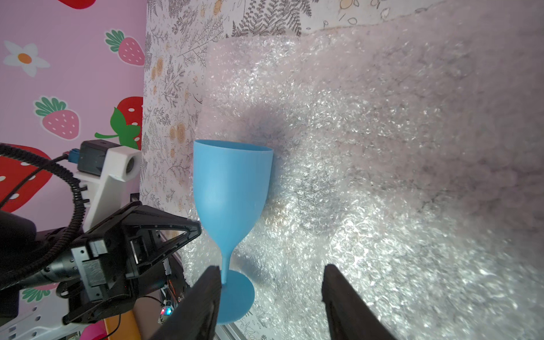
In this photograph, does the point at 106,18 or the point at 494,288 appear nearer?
the point at 494,288

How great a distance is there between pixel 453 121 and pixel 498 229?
0.06 meters

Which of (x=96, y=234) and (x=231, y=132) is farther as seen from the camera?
(x=231, y=132)

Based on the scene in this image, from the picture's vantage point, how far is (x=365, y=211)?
161 millimetres

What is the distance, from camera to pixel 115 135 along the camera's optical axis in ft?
1.84

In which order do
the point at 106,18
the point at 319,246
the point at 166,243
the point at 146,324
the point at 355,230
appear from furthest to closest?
the point at 146,324, the point at 106,18, the point at 166,243, the point at 319,246, the point at 355,230

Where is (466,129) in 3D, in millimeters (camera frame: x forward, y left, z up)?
(121, -121, 24)

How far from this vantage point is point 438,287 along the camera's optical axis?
0.13 metres

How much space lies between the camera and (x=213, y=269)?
3.56 inches

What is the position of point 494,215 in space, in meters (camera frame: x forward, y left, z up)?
(0.115, -0.131, -0.025)

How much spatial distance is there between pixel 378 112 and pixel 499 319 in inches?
5.45

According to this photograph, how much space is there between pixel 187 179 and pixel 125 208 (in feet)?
0.51

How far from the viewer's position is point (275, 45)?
0.715 ft

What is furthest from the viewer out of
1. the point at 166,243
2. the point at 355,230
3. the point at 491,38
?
the point at 166,243

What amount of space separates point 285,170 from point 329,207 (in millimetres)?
61

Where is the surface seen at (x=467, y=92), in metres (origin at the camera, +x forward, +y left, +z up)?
(0.120, -0.121, 0.045)

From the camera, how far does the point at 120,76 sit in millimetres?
537

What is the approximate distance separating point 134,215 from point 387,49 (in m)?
0.28

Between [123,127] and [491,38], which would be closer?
[491,38]

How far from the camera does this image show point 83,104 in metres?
0.49

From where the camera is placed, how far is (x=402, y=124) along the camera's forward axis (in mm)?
143

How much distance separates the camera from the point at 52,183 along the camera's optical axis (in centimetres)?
48.9

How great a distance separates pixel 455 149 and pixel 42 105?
73.9cm
